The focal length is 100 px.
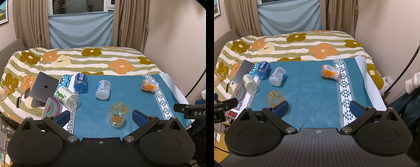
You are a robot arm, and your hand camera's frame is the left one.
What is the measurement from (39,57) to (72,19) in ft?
2.636

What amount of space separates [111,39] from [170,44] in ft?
3.344

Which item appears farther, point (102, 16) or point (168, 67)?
point (102, 16)

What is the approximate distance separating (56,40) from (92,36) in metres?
0.644

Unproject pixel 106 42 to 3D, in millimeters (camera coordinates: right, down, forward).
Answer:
(106, -845, 1576)

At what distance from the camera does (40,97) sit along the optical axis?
0.588 meters

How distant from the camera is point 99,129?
333mm

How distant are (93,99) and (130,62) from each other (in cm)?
80.0

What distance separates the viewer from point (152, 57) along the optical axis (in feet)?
4.093

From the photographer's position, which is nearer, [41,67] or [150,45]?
[41,67]

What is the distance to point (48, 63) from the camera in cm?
103.9

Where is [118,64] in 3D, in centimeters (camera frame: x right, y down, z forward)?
(18.5, -26.3, 100.1)

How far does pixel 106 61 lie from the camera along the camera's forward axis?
40.87 inches

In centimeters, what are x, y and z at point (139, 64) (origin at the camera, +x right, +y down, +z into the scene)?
(45.1, -29.4, 102.9)

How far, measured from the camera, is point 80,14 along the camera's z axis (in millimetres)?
1172

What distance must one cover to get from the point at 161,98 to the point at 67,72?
824 mm

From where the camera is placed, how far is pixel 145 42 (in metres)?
1.339

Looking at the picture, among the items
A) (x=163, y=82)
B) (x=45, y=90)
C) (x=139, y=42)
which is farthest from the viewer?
(x=139, y=42)

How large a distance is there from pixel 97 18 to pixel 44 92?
1384mm

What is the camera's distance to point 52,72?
2.938 ft

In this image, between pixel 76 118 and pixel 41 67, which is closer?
pixel 76 118

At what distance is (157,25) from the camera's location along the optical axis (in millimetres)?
944

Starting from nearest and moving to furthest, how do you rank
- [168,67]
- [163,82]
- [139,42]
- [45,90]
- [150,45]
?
[163,82] → [45,90] → [168,67] → [150,45] → [139,42]
